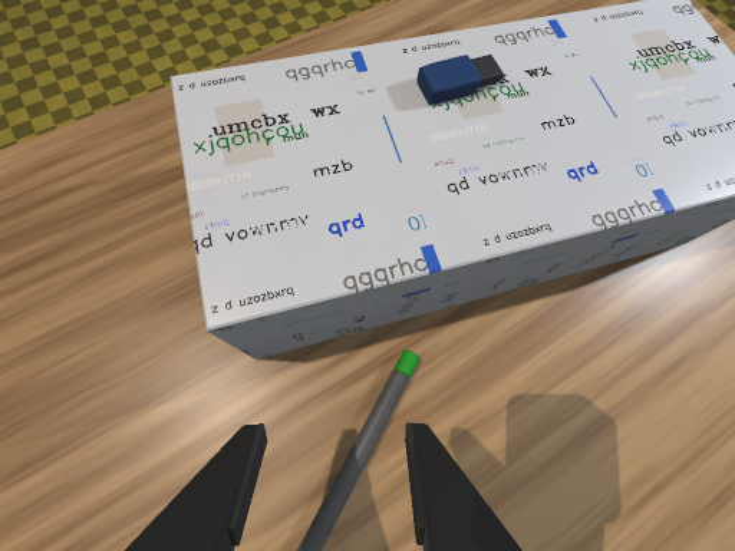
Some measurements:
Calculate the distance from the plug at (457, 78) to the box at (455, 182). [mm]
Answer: 46 mm
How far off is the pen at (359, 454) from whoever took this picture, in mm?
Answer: 170 mm
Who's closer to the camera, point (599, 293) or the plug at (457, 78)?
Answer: The plug at (457, 78)
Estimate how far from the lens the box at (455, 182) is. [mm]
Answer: 148 mm
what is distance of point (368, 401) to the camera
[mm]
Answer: 187 mm
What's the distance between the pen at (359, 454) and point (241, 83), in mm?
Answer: 170 mm
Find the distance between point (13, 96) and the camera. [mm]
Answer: 1113 mm
